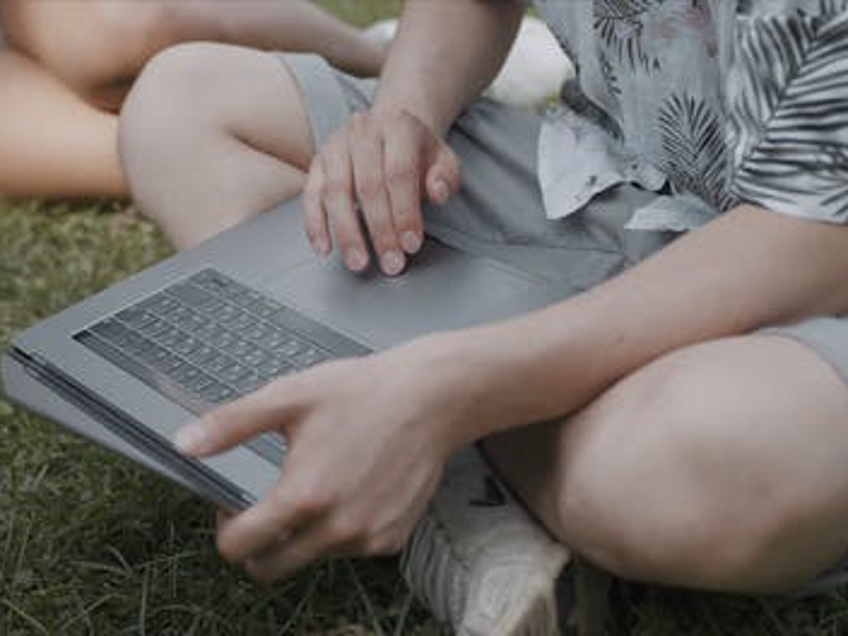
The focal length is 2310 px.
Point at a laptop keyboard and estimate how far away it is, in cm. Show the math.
Position in the image: (215, 343)
Edge pixels: (80, 333), (367, 352)
Size in pixels = sqrt((367 - 80)^2 + (352 - 333)^2) = 288 px
Physical size ≈ 15.4 cm
Depth = focal length * physical size / size in pixels = 2310 * 15.4 / 288 = 123.5 cm
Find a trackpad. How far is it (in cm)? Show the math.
Position in the image: (410, 295)
Edge pixels: (273, 295), (560, 292)
Size in pixels = sqrt((560 - 273)^2 + (295 - 292)^2) = 287 px
Physical size ≈ 15.6 cm
Depth = focal length * physical size / size in pixels = 2310 * 15.6 / 287 = 125.6 cm
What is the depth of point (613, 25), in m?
1.285
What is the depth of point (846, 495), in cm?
110.3
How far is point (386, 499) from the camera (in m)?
1.095
